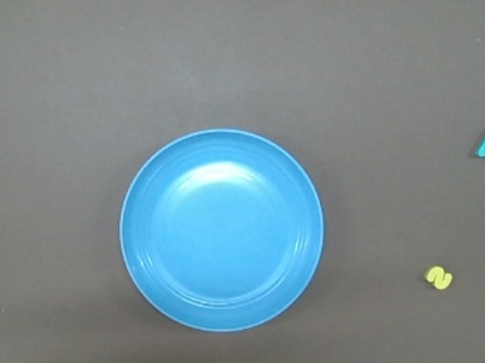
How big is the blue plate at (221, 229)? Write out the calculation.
Real size ≈ 19.7 cm
Edge pixels: (120, 231), (323, 231)
Size in the image = 323 - 120 = 203 px
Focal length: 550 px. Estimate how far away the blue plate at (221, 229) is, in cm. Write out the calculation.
Depth = focal length × real size / size in the image = 550 × 19.7 / 203 = 53.4 cm
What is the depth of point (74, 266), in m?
0.56
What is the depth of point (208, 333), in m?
0.56
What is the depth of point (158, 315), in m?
0.56
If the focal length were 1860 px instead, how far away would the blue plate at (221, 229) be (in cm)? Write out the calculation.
Depth = focal length × real size / size in the image = 1860 × 19.7 / 203 = 180.5 cm
